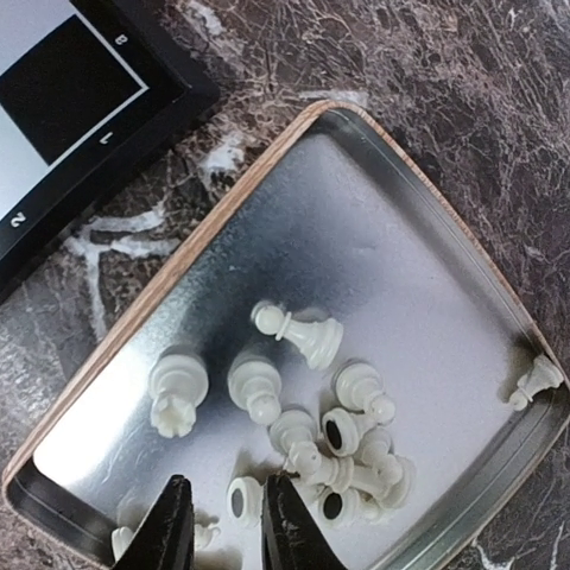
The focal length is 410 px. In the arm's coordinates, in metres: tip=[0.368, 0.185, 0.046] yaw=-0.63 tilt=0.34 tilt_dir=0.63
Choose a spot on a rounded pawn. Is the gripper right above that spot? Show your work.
Rounded pawn: at (254, 382)
Going straight down, the gripper lands at: (217, 434)
Error right in the picture ≈ 0.010 m
Error up in the picture ≈ 0.021 m
Picture right, in the arm's axes = (cos(yaw), sin(yaw)) = (cos(-0.63), sin(-0.63)) = (0.808, -0.589)
Picture up, in the arm's axes = (-sin(yaw), cos(yaw)) = (0.589, 0.808)
Move = error right · picture right + error up · picture up = 0.010 · (0.808, -0.589) + 0.021 · (0.589, 0.808) = (0.020, 0.011) m
New position = tip + move = (0.368, 0.185) + (0.020, 0.011) = (0.388, 0.196) m
Length of the move = √(0.020² + 0.011²) = 0.023 m
Lined up (within 0.02 m)? 0.023 ≥ 0.02, so no
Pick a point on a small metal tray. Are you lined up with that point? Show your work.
Small metal tray: at (334, 226)
Going straight down, the gripper lands at: (217, 434)
Error right in the picture ≈ 0.036 m
Error up in the picture ≈ 0.067 m
Picture right, in the arm's axes = (cos(yaw), sin(yaw)) = (cos(-0.63), sin(-0.63)) = (0.808, -0.589)
Picture up, in the arm's axes = (-sin(yaw), cos(yaw)) = (0.589, 0.808)
Move = error right · picture right + error up · picture up = 0.036 · (0.808, -0.589) + 0.067 · (0.589, 0.808) = (0.069, 0.033) m
New position = tip + move = (0.368, 0.185) + (0.069, 0.033) = (0.437, 0.218) m
Length of the move = √(0.069² + 0.033²) = 0.076 m
Lined up (within 0.02 m)? 0.076 ≥ 0.02, so no
